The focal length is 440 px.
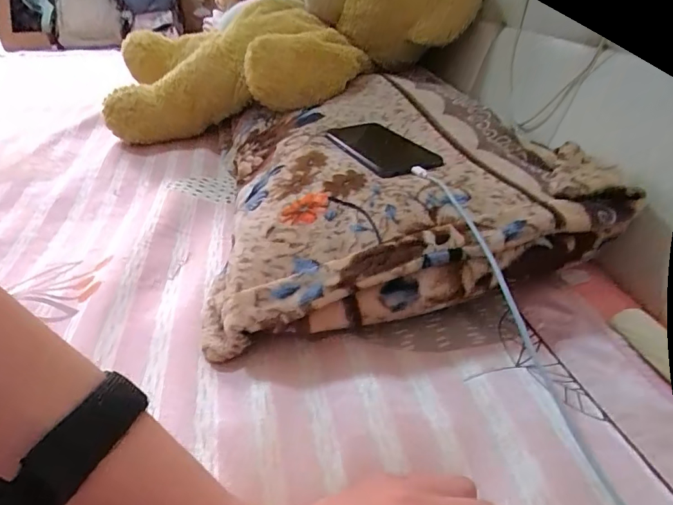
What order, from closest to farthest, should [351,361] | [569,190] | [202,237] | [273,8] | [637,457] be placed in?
[637,457], [351,361], [569,190], [202,237], [273,8]

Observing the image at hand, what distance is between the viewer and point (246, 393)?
323 millimetres

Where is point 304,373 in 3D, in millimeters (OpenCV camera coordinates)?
(-24, 93, 337)

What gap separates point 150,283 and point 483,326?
1.018ft

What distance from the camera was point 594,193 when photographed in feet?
1.215

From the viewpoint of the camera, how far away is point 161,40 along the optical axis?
2.603 feet

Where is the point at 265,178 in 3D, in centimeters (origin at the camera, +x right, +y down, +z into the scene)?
(-8.0, -8.3, 49.5)

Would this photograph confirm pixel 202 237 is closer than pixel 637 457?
No

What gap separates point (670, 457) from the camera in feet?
0.871

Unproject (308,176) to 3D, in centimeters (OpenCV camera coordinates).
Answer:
(-2.9, -7.8, 45.0)

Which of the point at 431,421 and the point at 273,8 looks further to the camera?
the point at 273,8

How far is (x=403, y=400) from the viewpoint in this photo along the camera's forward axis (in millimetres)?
311

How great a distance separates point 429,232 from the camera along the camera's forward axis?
0.349 metres

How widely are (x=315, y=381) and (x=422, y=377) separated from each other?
0.262 ft

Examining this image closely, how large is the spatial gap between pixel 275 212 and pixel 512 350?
9.36 inches

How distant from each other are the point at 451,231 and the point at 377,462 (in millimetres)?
179

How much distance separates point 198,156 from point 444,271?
0.492 metres

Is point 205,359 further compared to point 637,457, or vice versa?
point 205,359

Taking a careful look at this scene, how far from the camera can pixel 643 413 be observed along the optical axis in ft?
0.958

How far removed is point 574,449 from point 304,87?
0.546 metres

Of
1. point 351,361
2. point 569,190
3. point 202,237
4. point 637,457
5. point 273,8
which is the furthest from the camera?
point 273,8

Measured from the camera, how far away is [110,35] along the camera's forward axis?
2.056 meters

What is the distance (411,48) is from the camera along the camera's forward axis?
73.2cm
